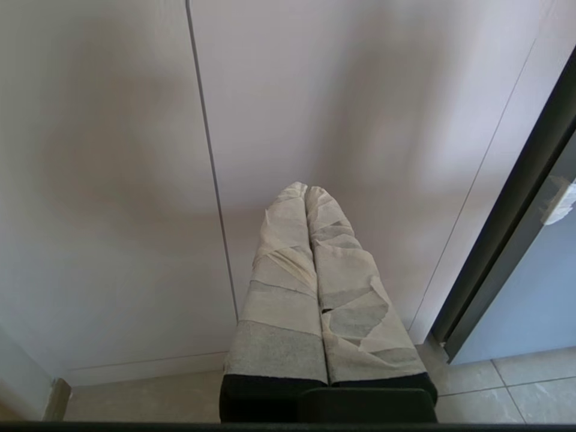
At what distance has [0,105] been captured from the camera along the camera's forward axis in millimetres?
481

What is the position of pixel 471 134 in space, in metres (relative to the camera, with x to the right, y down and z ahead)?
(0.295, -0.133, 0.658)

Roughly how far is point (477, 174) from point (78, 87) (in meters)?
0.65

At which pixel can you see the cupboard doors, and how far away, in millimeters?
(126, 180), 595 millimeters

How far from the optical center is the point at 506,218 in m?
0.82

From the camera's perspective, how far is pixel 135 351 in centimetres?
94.6

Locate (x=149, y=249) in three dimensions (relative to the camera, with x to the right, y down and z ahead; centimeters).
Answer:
(-25.4, 6.1, 70.8)

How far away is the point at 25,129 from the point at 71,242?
0.22 m

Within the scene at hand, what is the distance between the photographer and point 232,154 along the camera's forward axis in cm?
59.9

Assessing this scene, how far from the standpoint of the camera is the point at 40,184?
22.43 inches

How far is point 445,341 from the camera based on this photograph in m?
1.15

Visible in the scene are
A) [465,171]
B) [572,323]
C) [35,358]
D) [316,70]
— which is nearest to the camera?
[316,70]

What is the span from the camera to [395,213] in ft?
2.49

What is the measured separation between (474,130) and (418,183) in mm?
122

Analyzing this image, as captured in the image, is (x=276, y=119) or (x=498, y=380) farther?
(x=498, y=380)

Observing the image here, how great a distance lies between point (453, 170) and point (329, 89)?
0.30 metres

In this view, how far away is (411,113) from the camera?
1.989 ft

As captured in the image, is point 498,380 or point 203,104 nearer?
point 203,104
